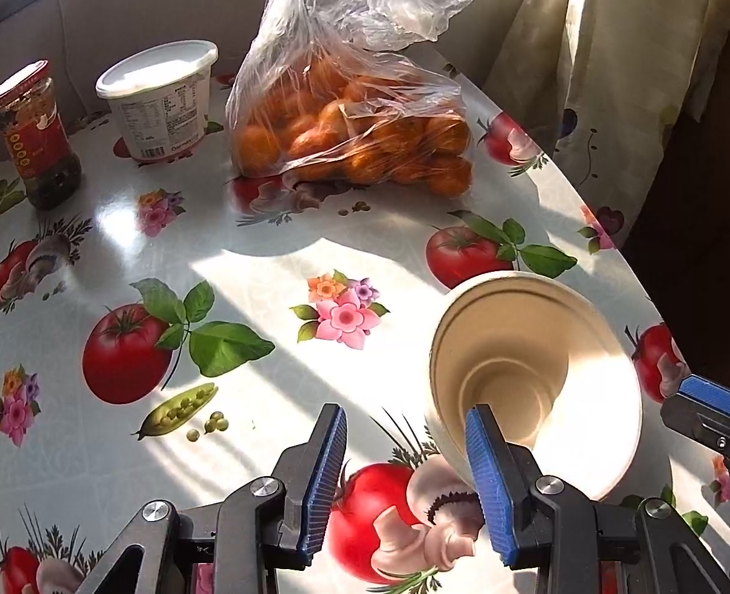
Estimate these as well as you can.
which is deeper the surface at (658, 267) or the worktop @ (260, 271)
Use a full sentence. Looking at the surface at (658, 267) and the worktop @ (260, 271), the one further back is the surface at (658, 267).
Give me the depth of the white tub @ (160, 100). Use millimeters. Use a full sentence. The camera's distance to the white tub @ (160, 100) comes out to 246 mm.
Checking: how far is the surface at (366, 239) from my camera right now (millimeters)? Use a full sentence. In camera coordinates, the surface at (366, 239) has a depth of 266 mm.
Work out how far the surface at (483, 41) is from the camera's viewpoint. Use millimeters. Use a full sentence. From the lens, the surface at (483, 41) is about 503 mm away.
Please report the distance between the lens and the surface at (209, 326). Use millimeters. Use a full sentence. Measured from the camera, the surface at (209, 326) is 215 mm away.
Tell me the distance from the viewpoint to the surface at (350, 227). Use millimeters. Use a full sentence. The camera's distance to the surface at (350, 227) comes out to 272 mm.
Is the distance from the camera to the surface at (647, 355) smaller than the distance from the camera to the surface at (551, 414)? No.
